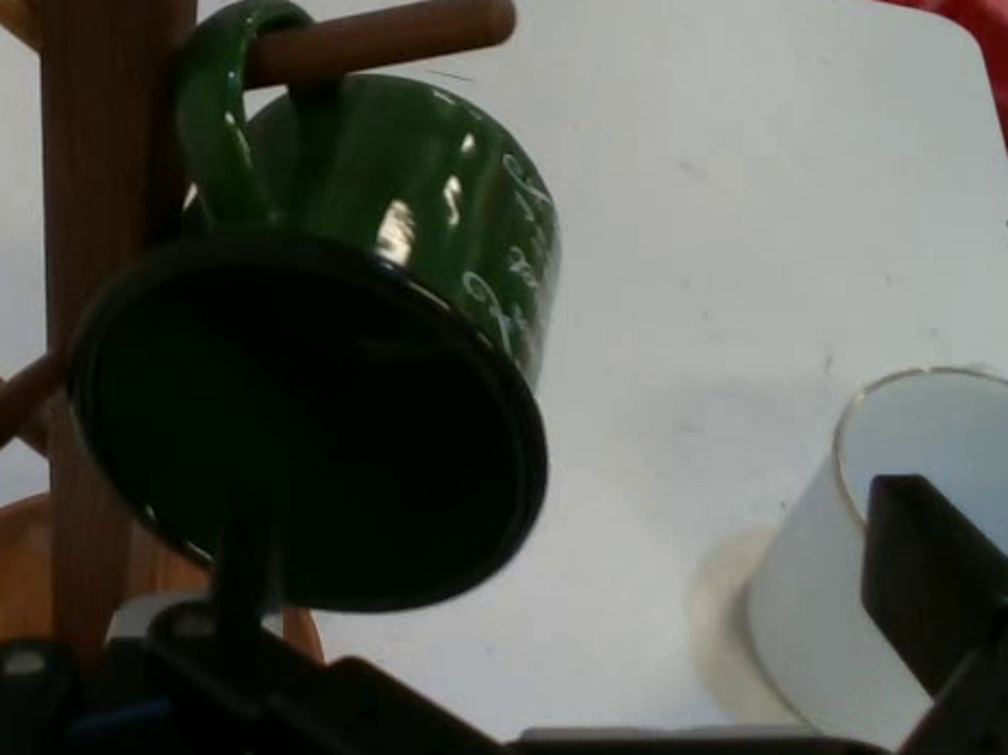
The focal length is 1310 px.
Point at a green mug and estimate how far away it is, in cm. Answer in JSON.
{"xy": [327, 353], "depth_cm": 31.4}
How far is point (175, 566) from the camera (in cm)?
46.7
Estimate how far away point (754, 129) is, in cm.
71.1
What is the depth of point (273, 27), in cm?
24.3
